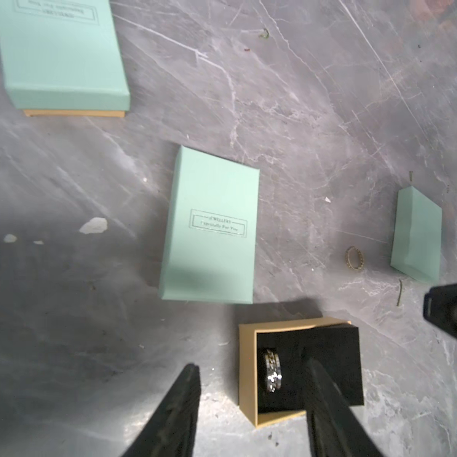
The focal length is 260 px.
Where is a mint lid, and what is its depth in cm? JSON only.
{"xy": [416, 237], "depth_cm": 24.9}
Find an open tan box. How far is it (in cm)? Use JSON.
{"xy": [246, 395], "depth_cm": 15.3}
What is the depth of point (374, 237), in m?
0.245
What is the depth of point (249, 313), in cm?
17.5
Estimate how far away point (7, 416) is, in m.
0.115
